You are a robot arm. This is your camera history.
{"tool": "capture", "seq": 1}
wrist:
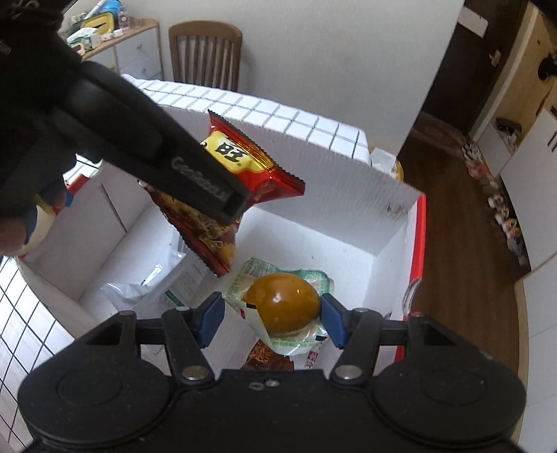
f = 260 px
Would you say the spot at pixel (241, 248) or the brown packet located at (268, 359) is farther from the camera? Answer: the spot at pixel (241, 248)
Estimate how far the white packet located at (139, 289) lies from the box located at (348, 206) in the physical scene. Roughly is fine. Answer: approximately 21 centimetres
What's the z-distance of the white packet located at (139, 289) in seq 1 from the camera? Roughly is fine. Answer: approximately 21 centimetres
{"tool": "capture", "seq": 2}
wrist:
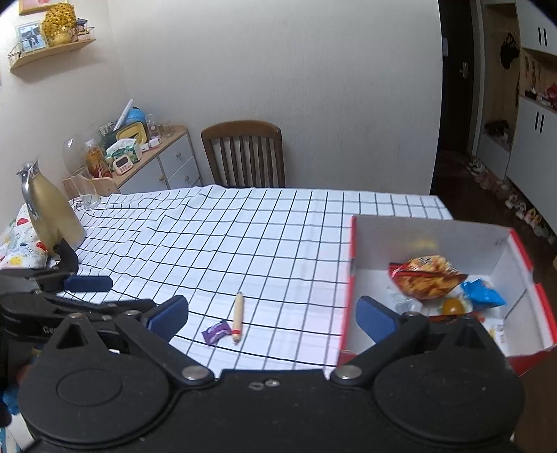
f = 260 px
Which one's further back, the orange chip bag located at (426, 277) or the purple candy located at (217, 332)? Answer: the purple candy
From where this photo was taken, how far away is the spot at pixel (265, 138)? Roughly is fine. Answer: approximately 114 centimetres
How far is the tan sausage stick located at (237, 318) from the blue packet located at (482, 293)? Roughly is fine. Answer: approximately 36 centimetres
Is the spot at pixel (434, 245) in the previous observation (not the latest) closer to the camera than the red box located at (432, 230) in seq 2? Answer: no
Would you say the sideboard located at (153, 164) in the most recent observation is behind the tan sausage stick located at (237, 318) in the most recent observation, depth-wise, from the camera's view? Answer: yes
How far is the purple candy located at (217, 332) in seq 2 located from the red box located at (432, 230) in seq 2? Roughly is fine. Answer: approximately 35 centimetres
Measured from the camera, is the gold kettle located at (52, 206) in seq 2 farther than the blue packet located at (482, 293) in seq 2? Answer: yes
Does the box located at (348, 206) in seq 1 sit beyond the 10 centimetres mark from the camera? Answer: yes
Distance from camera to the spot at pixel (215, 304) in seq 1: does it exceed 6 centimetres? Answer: yes
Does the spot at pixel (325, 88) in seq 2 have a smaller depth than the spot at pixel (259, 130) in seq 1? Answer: no
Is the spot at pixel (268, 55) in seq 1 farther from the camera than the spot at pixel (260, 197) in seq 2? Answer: yes
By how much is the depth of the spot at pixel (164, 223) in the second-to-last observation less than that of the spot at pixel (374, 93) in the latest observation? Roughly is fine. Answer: 69 centimetres
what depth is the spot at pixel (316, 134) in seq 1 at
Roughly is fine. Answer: approximately 40 centimetres
